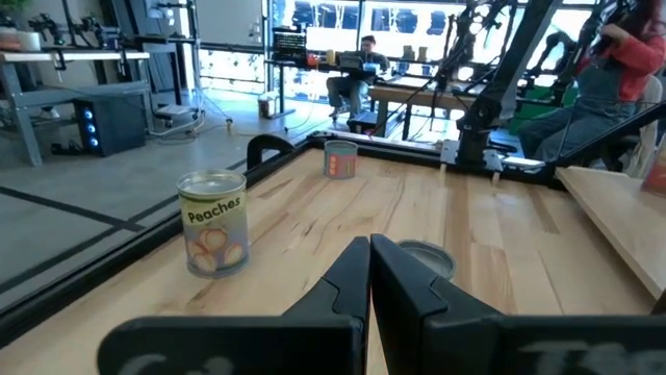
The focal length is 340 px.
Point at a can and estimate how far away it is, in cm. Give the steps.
Location: (211, 189)
Opposite edges: (210, 170), (217, 278)
Size in pixels = √((217 - 210)² + (278 - 170)²) = 108 px
True size ≈ 11.7 cm
Depth = focal length · true size / size in pixels = 340 · 11.7 / 108 = 36.8 cm
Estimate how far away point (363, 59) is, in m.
3.52
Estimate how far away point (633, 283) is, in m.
0.40
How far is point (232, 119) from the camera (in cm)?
436.6
